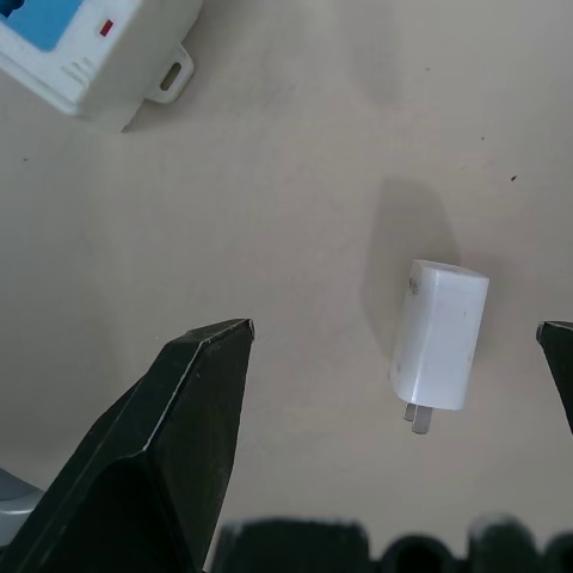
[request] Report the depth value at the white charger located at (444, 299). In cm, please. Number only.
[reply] 16.6
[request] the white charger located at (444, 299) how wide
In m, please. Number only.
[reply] 0.028
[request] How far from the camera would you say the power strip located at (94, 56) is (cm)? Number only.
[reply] 13.9
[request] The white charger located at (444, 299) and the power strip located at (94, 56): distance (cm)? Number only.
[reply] 13.4
